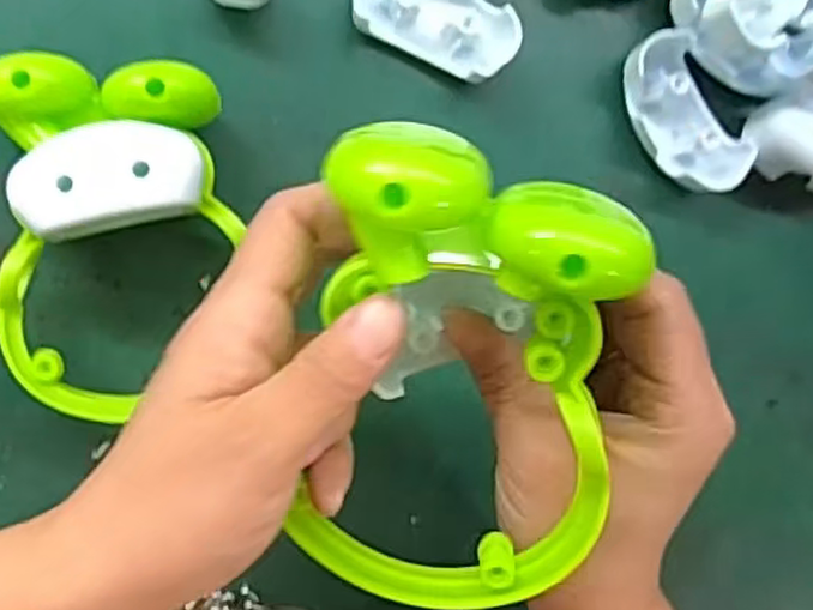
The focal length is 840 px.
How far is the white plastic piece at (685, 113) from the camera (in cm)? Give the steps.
Opposite edges: (640, 42), (726, 193)
True size ≈ 7.2 cm
Size in pixels = √((726 − 640)² + (193 − 42)²) = 174 px
Distance from the camera = focal length × true size ÷ size in pixels = 840 × 7.2 ÷ 174 = 34.8 cm
